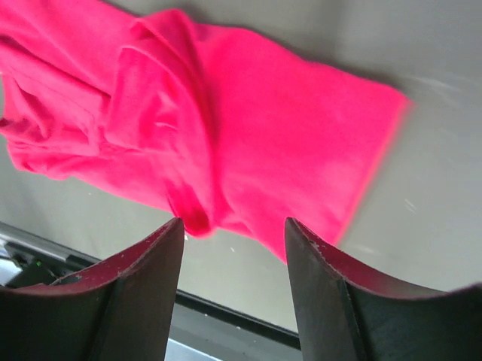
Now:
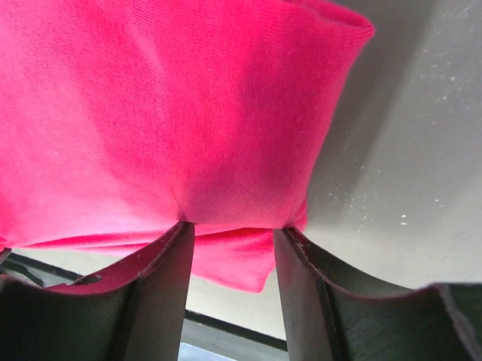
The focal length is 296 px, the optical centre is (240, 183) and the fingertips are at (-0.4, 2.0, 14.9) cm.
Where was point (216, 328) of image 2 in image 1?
[253, 332]
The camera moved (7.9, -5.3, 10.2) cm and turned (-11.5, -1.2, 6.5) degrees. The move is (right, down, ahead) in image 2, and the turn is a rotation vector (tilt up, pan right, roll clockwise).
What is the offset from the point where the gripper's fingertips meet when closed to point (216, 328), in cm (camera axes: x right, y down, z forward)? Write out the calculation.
Match in image 1: (253, 332)
Lens distortion: small
Corrected for the turn = (253, 332) rotated by (11.5, 1.2, -6.5) degrees = (270, 261)
Shift in y = 261 - 328 = -67 px
Pixels from centre = 261 - 183 = 78 px
Depth = (focal length × move down - pixels from centre × move ahead) / shift = (296 × (-5.3) - 78 × 10.2) / (-67) = (-1568.8 - 795.6) / (-67) = -2364.4 / (-67) = 35.3 cm
Right of the camera ≈ -2.9 cm
Down from the camera ≈ 17.5 cm
From the fingertips = (right, down, depth) - fingertips = (-2.9, 17.5, 35.3) - (-0.4, 2.0, 14.9) = (-2.5, 15.5, 20.4) cm
Would closing now pinch that exact spot? no
